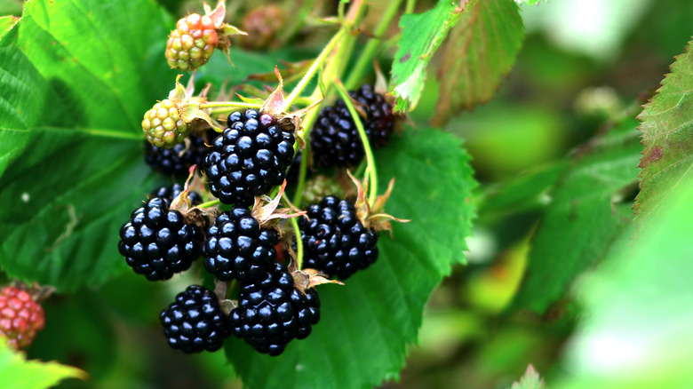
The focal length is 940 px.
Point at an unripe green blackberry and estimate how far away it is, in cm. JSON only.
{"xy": [164, 124], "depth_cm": 21.0}
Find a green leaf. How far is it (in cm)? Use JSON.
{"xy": [581, 217], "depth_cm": 28.3}
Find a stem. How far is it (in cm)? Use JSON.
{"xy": [364, 141], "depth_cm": 23.1}
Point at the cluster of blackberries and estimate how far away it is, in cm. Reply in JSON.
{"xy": [246, 234], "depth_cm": 20.0}
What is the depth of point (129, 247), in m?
0.210
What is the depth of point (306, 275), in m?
0.210
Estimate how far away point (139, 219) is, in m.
0.209
